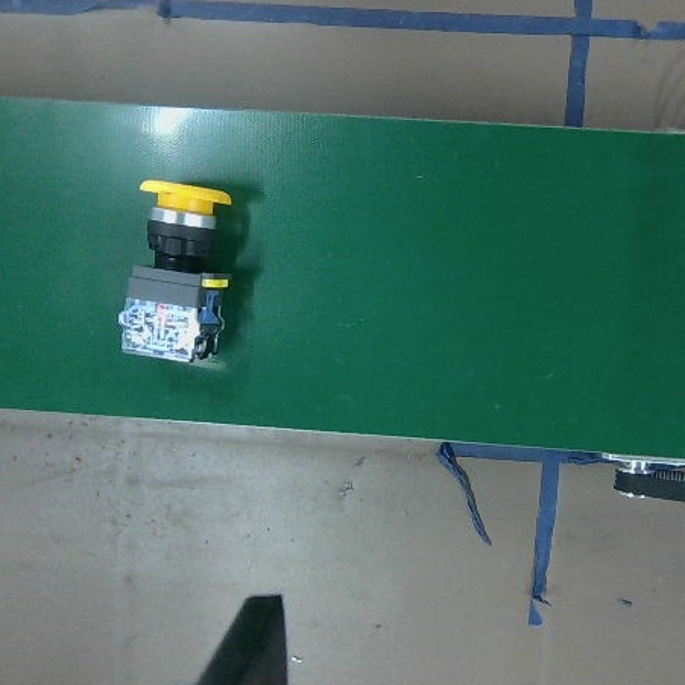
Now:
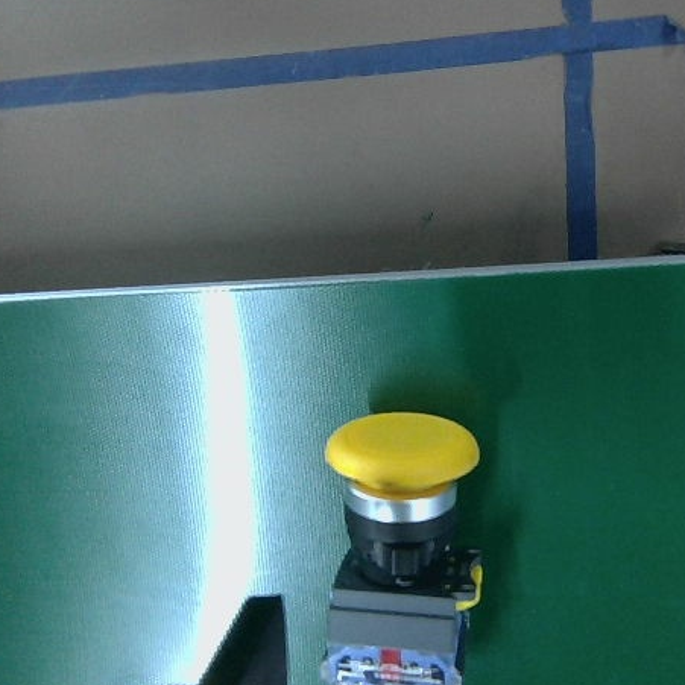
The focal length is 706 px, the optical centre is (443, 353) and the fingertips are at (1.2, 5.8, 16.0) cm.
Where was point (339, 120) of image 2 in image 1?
[424, 55]
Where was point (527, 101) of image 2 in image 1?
[545, 58]
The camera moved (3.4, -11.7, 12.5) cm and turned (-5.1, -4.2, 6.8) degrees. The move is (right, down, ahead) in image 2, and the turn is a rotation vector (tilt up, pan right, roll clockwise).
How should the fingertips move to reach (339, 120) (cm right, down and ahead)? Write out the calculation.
Match in image 1: (424, 55)
Lens distortion: small
Corrected for the turn = (424, 55) rotated by (5.1, 4.2, -6.8) degrees = (436, -20)
Parallax in y = -20 - 120 = -140 px
Pixels from centre = -20 - 353 = -373 px
Depth = (focal length * move down - pixels from centre * move ahead) / parallax = (706 * (-11.7) - (-373) * 12.5) / (-140) = (-8260.2 - (-4662.5)) / (-140) = -3597.7 / (-140) = 25.7 cm
Right of the camera = (x - centre x) * depth / focal length = (339 - 443) * 25.7 / 706 = -3.8 cm
Down from the camera = (y - centre y) * depth / focal length = (120 - 353) * 25.7 / 706 = -8.5 cm
Offset = (right, down, depth) - fingertips = (-3.8, -8.5, 25.7) - (1.2, 5.8, 16.0) = (-5.0, -14.3, 9.7) cm
Would the fingertips close on that exact spot? no
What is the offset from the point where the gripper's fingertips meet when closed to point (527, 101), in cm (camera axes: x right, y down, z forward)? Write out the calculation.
Match in image 1: (545, 58)
Lens distortion: small
Corrected for the turn = (545, 58) rotated by (5.1, 4.2, -6.8) degrees = (562, -37)
Parallax in y = -37 - 101 = -138 px
Pixels from centre = -37 - 353 = -390 px
Depth = (focal length * move down - pixels from centre * move ahead) / parallax = (706 * (-11.7) - (-390) * 12.5) / (-138) = (-8260.2 - (-4875)) / (-138) = -3385.2 / (-138) = 24.5 cm
Right of the camera = (x - centre x) * depth / focal length = (527 - 443) * 24.5 / 706 = 2.9 cm
Down from the camera = (y - centre y) * depth / focal length = (101 - 353) * 24.5 / 706 = -8.7 cm
Offset = (right, down, depth) - fingertips = (2.9, -8.7, 24.5) - (1.2, 5.8, 16.0) = (1.7, -14.5, 8.5) cm
Would the fingertips close on that exact spot? no
